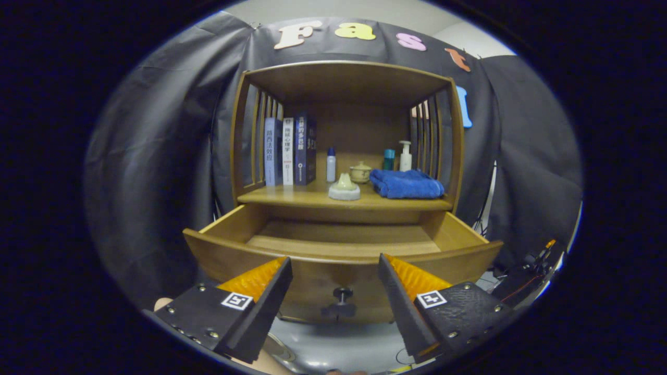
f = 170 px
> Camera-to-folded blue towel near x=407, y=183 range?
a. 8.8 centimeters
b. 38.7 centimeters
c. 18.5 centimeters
b
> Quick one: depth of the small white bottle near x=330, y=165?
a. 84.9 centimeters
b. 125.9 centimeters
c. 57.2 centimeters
c
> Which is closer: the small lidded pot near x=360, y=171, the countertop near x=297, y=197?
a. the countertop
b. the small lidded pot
a
